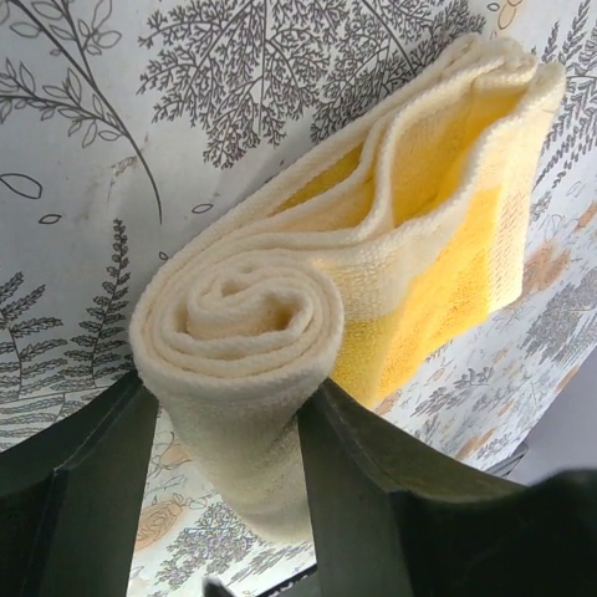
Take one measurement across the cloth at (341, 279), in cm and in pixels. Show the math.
Real size ≈ 15.0 cm
Endpoints: (191, 452), (534, 57)
Size in the image = √((534 - 191)² + (452 - 57)²) = 523 px
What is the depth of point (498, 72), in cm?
15.1
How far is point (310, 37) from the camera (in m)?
0.120
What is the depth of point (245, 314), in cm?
12.3
